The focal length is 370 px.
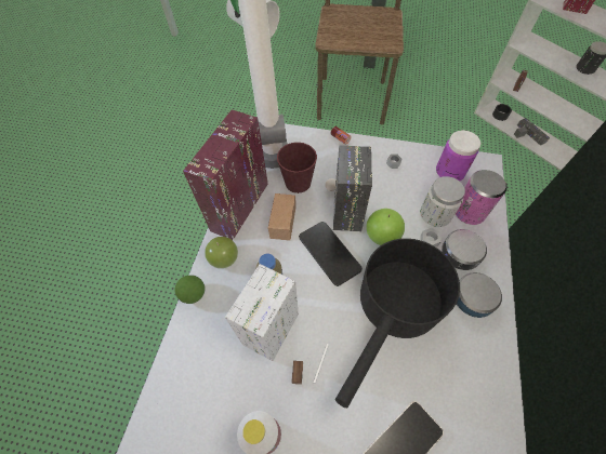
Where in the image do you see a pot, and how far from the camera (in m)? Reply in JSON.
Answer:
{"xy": [404, 293], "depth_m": 0.735}

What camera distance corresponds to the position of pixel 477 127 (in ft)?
7.14

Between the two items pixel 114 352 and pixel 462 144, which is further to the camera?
pixel 114 352

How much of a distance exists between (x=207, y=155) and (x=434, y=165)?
563 millimetres

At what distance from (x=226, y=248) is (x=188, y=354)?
0.21 meters

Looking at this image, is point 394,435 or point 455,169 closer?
point 394,435

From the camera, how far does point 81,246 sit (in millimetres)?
1784

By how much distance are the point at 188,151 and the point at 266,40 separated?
1505 mm

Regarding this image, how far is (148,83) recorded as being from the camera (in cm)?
243.1

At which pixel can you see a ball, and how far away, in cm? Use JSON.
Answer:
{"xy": [189, 289], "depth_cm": 69.5}

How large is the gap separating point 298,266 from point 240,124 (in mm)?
308

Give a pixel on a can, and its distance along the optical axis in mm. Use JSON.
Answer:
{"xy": [464, 249], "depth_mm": 751}

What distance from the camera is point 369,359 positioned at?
56.6 cm

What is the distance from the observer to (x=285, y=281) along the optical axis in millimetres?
578

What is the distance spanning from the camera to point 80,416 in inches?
54.58

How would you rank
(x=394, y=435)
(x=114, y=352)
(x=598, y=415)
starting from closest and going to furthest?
(x=394, y=435) < (x=598, y=415) < (x=114, y=352)

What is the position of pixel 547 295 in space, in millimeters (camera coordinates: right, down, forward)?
(615, 174, 904)

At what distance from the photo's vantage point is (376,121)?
2.21 metres

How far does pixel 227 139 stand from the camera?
2.259ft

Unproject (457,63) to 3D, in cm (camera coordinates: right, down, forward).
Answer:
(105.0, -111.4, 250.2)
